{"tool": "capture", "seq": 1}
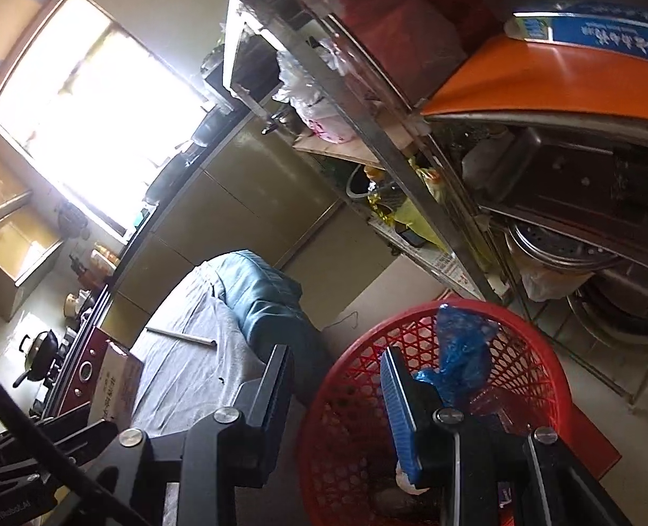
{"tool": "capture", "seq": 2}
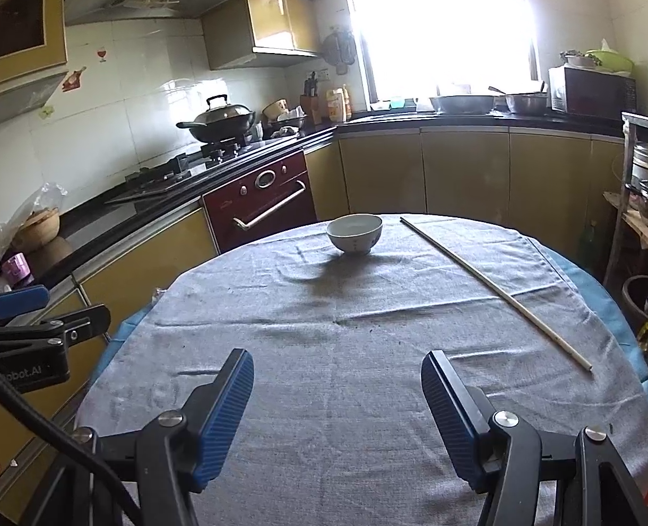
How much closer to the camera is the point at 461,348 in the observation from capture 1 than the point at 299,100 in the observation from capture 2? 186.0 cm
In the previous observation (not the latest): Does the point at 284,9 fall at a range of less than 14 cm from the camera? no
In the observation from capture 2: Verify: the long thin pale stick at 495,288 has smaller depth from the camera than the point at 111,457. no
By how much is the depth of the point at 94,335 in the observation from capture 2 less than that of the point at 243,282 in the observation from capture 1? 33.6 cm
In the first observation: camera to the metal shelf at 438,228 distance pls approximately 48.8 cm
